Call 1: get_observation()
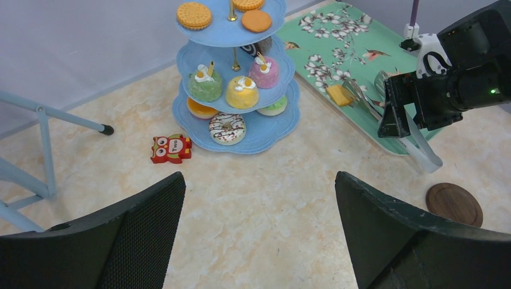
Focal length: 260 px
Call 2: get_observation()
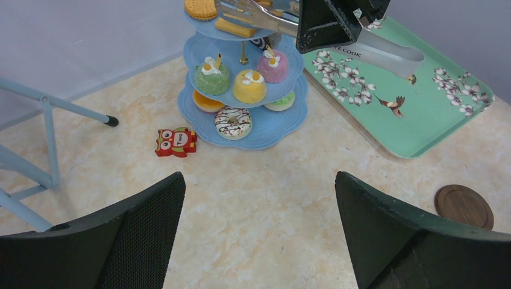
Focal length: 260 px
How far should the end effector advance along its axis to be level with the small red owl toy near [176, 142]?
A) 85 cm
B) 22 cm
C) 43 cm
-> B
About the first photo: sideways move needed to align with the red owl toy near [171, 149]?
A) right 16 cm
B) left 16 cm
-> B
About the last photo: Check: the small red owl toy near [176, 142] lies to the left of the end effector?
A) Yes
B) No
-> A
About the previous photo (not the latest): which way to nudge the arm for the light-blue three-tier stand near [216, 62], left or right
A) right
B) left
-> B
